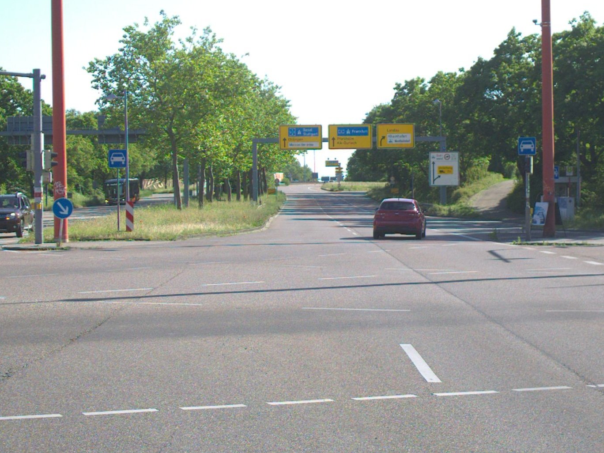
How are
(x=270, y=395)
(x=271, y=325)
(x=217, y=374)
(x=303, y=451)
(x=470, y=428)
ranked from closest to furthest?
(x=303, y=451) → (x=470, y=428) → (x=270, y=395) → (x=217, y=374) → (x=271, y=325)

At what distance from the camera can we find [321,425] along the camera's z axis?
1025 centimetres

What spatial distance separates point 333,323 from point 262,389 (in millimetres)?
5971

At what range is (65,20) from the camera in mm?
47686

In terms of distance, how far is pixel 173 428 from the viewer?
1026 centimetres

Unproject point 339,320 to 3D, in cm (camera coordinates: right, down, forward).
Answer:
(46, 114, 1854)

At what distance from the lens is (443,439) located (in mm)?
9821

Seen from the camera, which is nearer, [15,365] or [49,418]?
[49,418]

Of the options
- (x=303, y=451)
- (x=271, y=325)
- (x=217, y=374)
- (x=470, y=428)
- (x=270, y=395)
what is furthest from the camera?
(x=271, y=325)

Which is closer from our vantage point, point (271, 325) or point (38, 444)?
point (38, 444)

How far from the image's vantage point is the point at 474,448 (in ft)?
31.2

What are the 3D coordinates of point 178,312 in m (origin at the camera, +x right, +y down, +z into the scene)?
(-1.59, 1.11, 19.48)

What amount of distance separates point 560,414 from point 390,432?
1.58m

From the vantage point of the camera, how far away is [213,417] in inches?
423

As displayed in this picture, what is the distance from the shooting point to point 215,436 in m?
9.95

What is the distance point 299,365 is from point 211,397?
2.25 m

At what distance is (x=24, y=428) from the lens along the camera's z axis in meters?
10.3

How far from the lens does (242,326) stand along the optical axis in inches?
689

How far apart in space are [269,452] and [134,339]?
685 cm

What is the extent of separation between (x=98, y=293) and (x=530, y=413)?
43.1 feet

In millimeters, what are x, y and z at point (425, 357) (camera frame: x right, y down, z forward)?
(1179, 1244, 14449)

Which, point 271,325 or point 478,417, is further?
point 271,325

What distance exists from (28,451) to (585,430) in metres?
3.70
